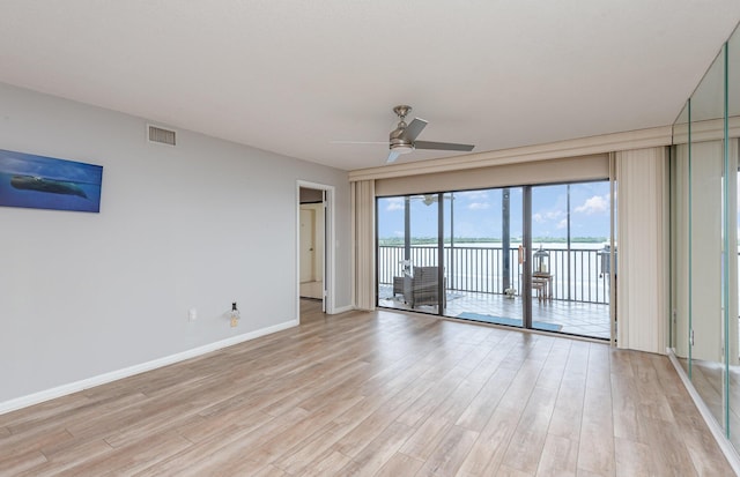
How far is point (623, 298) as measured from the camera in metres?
4.00

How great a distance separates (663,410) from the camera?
2.59 meters

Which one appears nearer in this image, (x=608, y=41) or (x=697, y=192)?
(x=608, y=41)

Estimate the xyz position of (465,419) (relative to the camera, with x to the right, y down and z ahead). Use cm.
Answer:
(67, 128, 248)

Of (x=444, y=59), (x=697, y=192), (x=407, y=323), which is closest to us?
(x=444, y=59)

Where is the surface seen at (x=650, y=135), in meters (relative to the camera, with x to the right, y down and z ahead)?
(2.98, -1.10, 3.74)

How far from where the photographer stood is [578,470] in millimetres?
1936

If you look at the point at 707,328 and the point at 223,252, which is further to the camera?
the point at 223,252

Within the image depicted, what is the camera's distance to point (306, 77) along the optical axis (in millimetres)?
2572

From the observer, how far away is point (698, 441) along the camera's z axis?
7.23 ft

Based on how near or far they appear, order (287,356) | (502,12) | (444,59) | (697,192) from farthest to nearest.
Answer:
(287,356) > (697,192) > (444,59) > (502,12)

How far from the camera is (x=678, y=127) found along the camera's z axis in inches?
136

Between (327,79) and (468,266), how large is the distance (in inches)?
154

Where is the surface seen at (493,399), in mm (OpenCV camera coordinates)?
(978, 1277, 2789)

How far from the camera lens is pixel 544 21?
1919 millimetres

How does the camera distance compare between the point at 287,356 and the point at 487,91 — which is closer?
the point at 487,91

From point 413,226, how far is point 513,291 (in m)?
1.86

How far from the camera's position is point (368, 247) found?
6.11 metres

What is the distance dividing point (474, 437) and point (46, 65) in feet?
12.3

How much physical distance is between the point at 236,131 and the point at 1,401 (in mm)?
2954

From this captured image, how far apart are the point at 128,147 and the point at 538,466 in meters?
4.07

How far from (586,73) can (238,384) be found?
3.71 meters

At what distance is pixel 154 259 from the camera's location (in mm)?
3471
